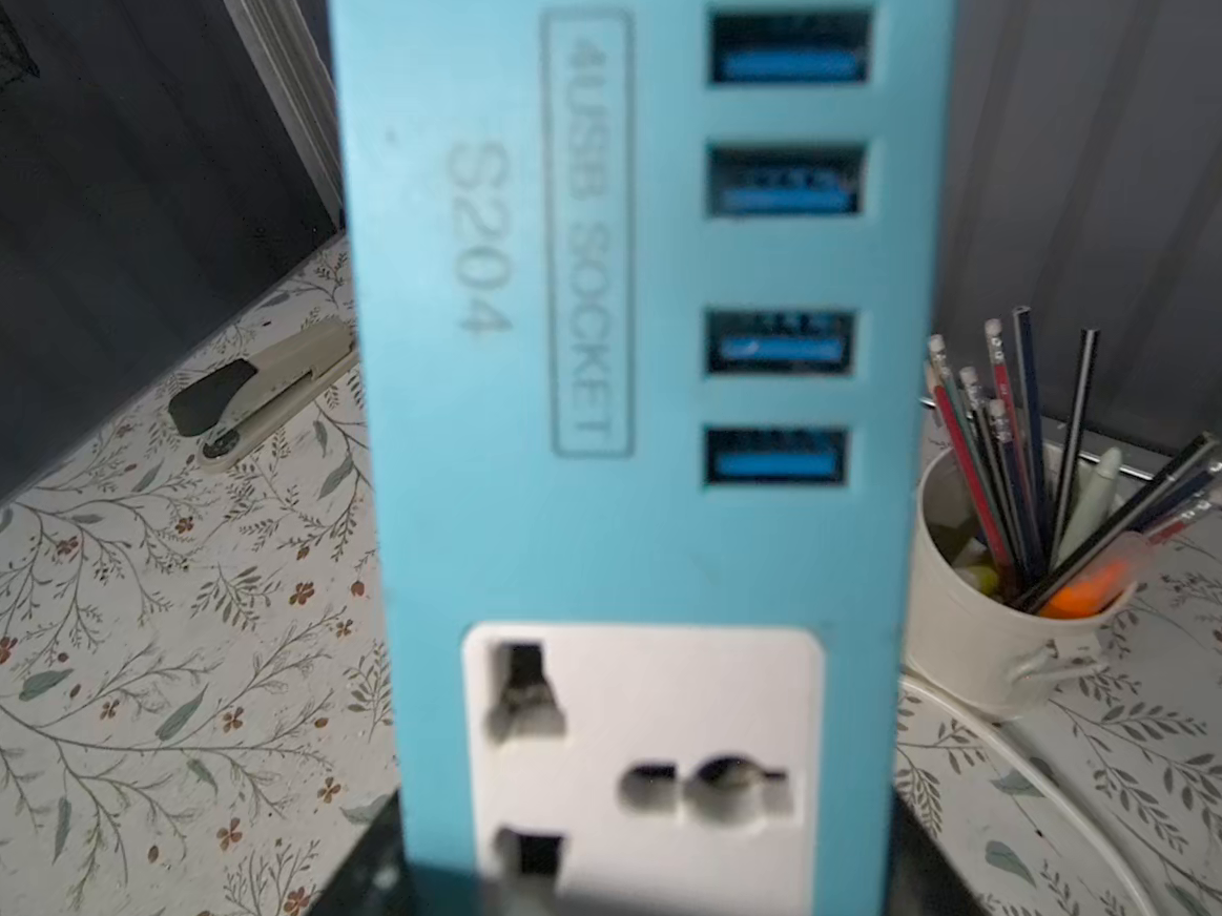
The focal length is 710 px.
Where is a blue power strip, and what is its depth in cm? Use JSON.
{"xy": [641, 19], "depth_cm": 5.3}
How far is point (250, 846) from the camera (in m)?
0.387
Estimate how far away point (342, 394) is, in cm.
60.2
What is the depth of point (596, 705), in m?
0.061
